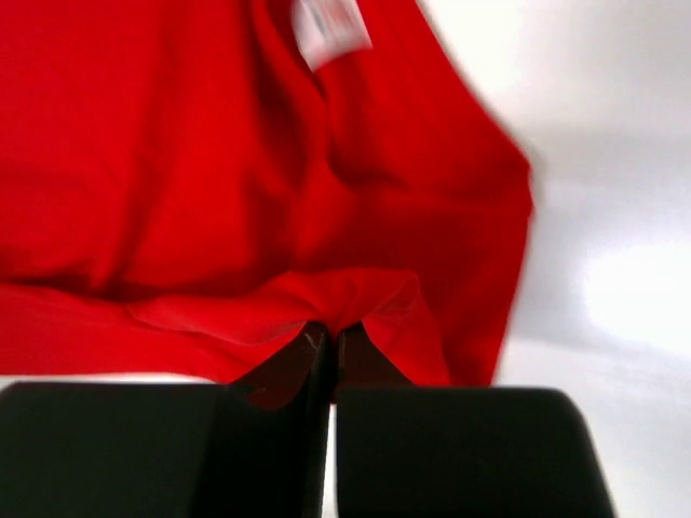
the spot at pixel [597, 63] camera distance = 0.166 m
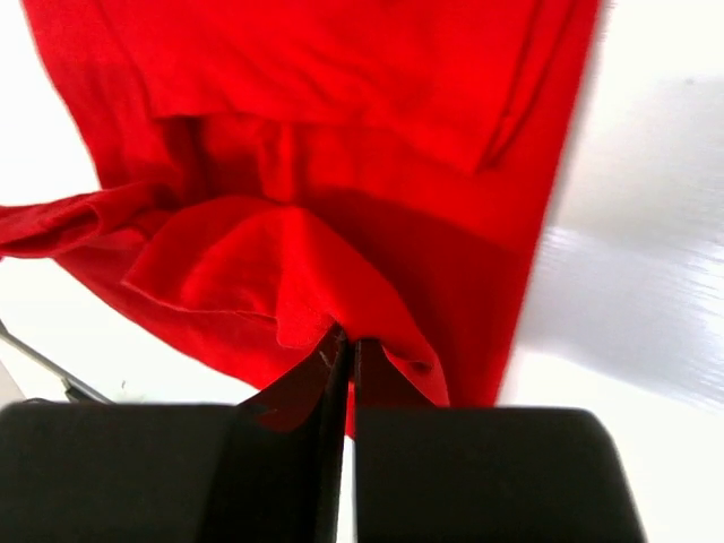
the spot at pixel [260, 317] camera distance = 0.210 m
